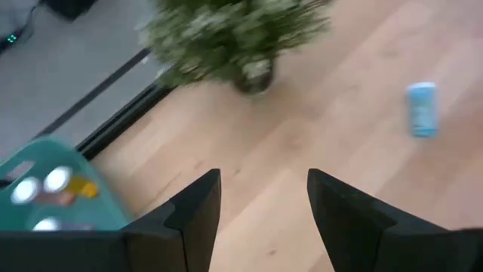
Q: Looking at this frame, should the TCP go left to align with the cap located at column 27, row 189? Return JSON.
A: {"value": true}
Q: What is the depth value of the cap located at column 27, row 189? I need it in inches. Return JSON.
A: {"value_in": 11}
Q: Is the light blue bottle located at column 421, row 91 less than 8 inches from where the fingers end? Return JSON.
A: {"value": false}
